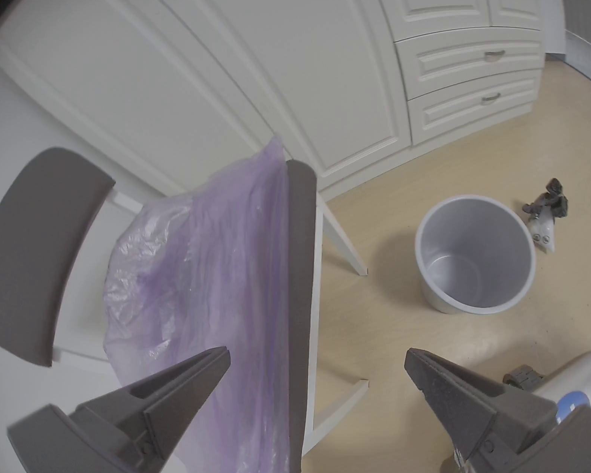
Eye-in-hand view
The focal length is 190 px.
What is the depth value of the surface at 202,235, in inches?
7.5
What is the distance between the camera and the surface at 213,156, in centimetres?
53.5
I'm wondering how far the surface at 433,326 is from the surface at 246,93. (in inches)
29.9
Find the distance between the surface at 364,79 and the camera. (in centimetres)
42.6
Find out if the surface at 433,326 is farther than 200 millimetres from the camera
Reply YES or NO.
YES
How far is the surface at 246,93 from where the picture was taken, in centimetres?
42.1
